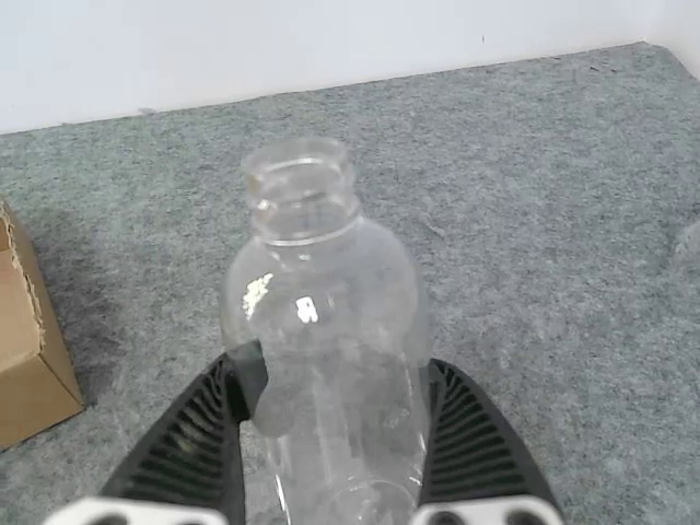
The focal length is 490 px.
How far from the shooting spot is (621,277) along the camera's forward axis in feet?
1.051

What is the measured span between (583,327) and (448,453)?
0.232 meters

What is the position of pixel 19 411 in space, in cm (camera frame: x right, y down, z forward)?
(-15.8, 6.9, 22.9)

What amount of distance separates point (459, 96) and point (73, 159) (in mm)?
349

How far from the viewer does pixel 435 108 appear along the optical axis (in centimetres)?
46.4

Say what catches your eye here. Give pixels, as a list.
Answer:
- uncapped bottle (324, 305)

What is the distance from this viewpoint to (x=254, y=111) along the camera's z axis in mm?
462

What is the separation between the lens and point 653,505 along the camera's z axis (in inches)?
8.86

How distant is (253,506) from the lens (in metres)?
0.223

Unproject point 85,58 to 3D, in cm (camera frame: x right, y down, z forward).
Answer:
(-23.1, -17.2, 41.5)

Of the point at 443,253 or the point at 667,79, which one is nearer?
the point at 443,253

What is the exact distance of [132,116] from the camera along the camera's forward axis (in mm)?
455

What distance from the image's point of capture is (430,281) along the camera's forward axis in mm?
318

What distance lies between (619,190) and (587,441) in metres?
0.216

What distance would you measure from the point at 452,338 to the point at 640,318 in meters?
0.116

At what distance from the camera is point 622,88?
1.607 feet

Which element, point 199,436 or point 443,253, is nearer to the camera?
point 199,436

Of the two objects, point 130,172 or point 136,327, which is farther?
point 130,172
